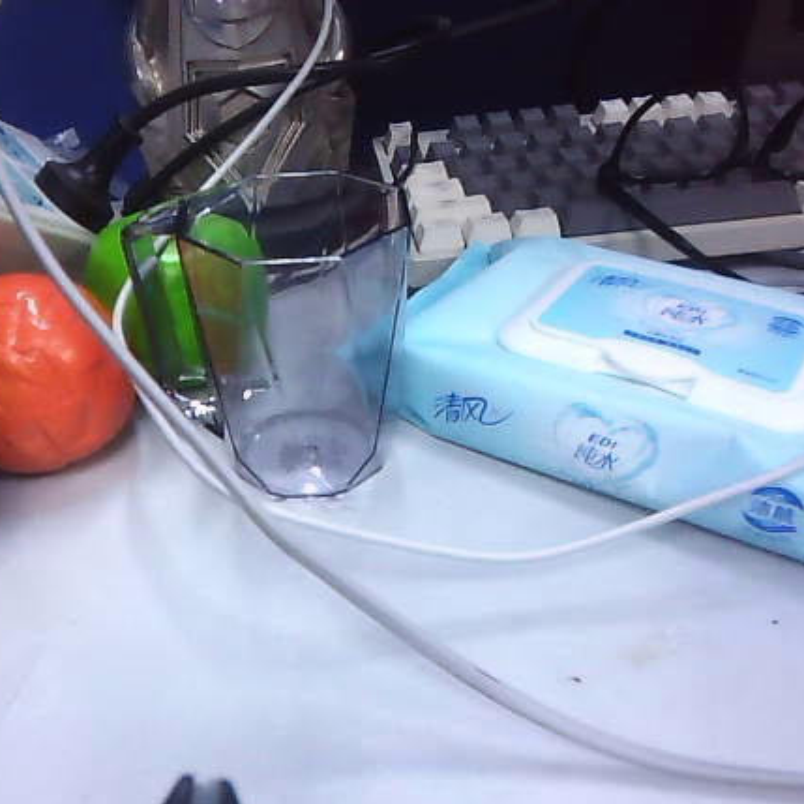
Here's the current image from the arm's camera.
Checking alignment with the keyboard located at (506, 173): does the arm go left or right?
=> right
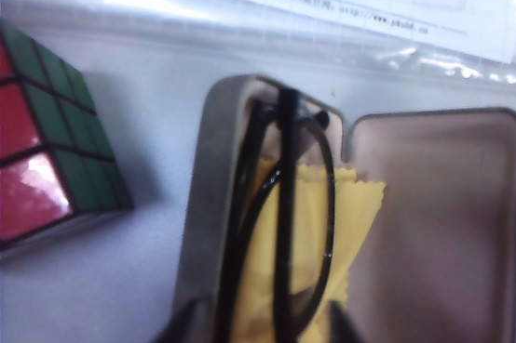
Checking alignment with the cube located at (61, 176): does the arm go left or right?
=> left
